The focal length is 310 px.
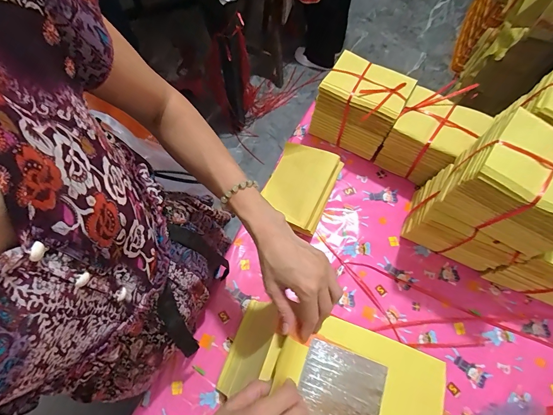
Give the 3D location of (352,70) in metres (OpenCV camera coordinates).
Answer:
(0.150, -0.272, 0.628)

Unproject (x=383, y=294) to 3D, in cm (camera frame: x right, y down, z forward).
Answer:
(21.2, 17.2, 61.8)

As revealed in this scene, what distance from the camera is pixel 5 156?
0.172 m

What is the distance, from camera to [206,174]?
388 millimetres

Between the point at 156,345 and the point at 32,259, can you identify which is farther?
the point at 156,345

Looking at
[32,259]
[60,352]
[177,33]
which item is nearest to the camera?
[32,259]

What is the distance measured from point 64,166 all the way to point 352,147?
0.604m

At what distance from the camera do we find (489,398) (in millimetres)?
555

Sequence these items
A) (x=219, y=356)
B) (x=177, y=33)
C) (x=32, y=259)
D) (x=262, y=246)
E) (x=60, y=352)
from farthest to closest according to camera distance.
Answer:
(x=177, y=33) → (x=219, y=356) → (x=262, y=246) → (x=60, y=352) → (x=32, y=259)

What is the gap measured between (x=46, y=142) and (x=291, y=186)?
0.477 m

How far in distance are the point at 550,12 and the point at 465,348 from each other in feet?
3.561

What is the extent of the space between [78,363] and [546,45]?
1524mm

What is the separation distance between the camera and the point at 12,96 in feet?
0.586

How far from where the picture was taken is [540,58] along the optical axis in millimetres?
1141

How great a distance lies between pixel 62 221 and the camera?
0.681 feet

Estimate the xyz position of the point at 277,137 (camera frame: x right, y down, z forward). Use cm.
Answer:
(0.2, -36.5, 161.9)

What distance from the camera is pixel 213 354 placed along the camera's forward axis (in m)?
0.558

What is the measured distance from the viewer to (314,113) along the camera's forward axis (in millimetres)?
686

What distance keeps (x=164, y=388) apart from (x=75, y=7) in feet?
1.832

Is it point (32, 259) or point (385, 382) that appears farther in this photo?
point (385, 382)

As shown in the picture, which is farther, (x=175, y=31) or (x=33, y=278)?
(x=175, y=31)

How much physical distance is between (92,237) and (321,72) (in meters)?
1.815

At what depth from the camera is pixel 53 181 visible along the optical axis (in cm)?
19.7
